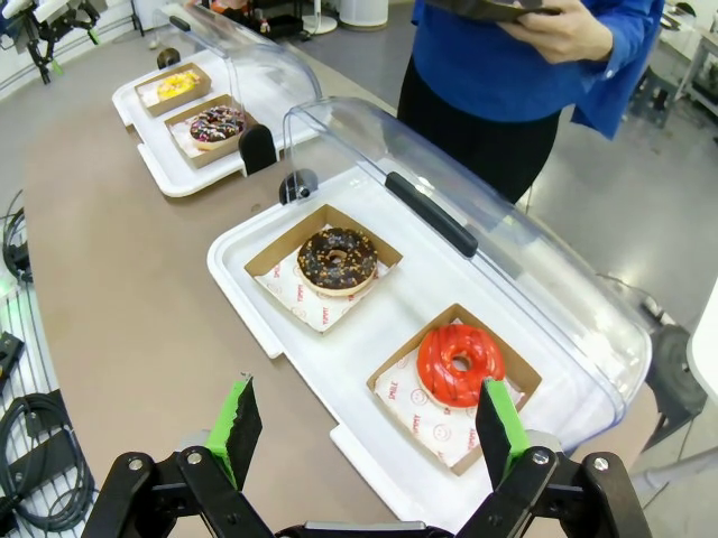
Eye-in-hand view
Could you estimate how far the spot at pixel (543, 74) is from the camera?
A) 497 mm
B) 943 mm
A) 497 mm
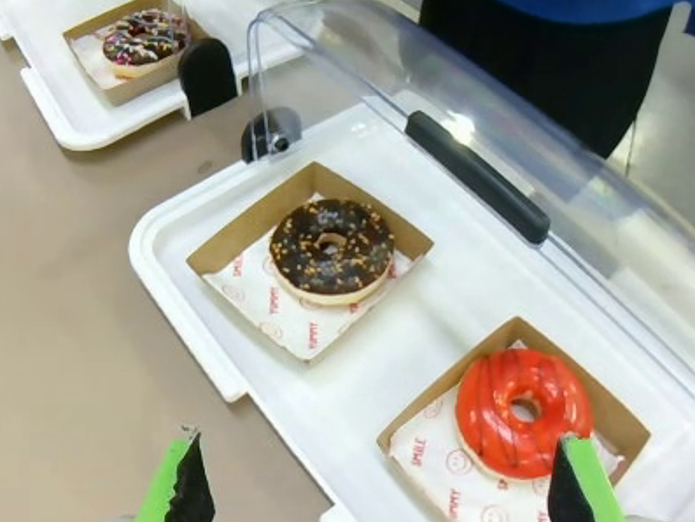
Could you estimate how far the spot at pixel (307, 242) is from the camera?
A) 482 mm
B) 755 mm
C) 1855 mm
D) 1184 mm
A) 482 mm
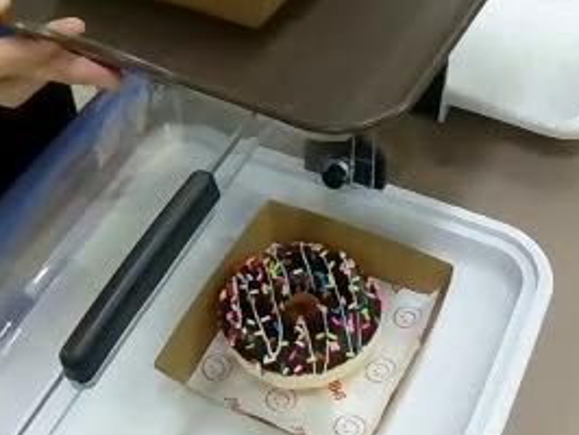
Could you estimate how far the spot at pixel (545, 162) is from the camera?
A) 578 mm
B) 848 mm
A) 578 mm
